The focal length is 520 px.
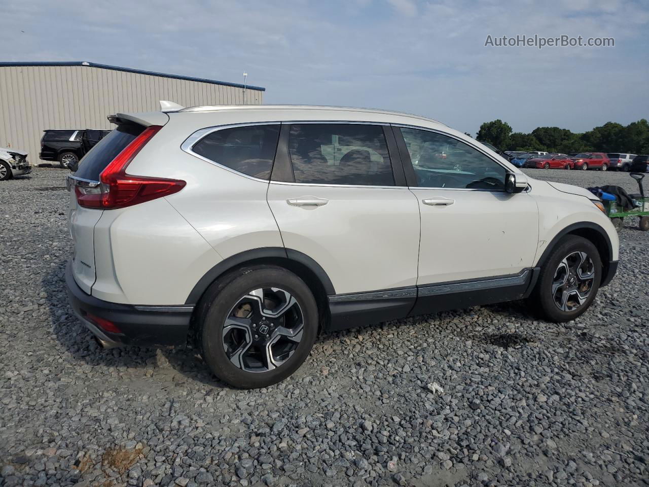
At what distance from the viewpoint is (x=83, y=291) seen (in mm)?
3145

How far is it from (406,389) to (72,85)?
28978 mm

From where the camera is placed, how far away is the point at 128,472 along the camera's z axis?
2555 mm

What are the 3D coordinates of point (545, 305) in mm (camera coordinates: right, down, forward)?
(1904, 534, 4457)

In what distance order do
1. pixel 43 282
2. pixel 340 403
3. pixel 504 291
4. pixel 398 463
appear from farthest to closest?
pixel 43 282 > pixel 504 291 > pixel 340 403 > pixel 398 463

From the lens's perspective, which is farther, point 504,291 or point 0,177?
point 0,177

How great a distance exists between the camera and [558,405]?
10.6 feet

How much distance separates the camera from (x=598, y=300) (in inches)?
209

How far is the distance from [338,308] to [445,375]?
907 mm

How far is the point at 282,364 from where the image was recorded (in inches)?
132

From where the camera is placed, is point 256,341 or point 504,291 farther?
point 504,291

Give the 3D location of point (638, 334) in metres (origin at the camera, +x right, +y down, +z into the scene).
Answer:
(2.67, 0.77, 4.40)

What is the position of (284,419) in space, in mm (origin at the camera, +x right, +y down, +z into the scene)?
(-237, 1036, 3047)

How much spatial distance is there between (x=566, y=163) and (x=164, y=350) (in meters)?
43.6

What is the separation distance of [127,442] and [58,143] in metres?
22.8

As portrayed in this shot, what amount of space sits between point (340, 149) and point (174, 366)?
1.93 m

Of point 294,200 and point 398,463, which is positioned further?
point 294,200

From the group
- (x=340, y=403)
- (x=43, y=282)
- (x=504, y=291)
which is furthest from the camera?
(x=43, y=282)

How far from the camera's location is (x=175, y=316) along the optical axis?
9.94 feet

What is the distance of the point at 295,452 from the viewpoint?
108 inches

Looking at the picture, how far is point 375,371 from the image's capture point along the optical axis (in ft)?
12.1

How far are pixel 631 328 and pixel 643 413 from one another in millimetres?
1584

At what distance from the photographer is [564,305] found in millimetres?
4555
